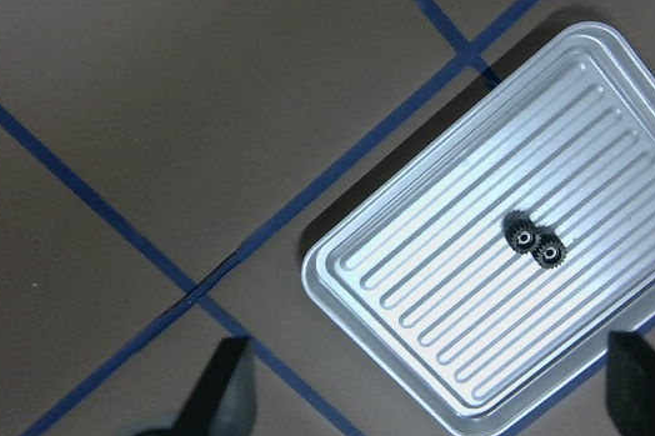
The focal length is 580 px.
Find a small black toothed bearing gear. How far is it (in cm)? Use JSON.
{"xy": [519, 229], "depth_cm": 38.3}
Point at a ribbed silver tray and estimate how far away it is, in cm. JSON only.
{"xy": [579, 144], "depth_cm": 38.3}
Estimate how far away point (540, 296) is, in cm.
40.7
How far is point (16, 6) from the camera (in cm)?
34.4
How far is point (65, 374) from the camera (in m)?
0.40
